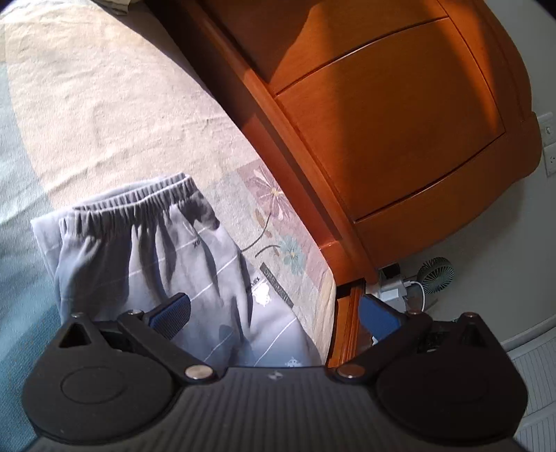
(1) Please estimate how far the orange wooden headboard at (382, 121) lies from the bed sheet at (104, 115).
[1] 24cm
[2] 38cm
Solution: [2] 38cm
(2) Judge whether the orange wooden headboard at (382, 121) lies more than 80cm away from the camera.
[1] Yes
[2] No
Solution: [2] No
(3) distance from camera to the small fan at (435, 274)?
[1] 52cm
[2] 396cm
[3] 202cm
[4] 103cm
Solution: [1] 52cm
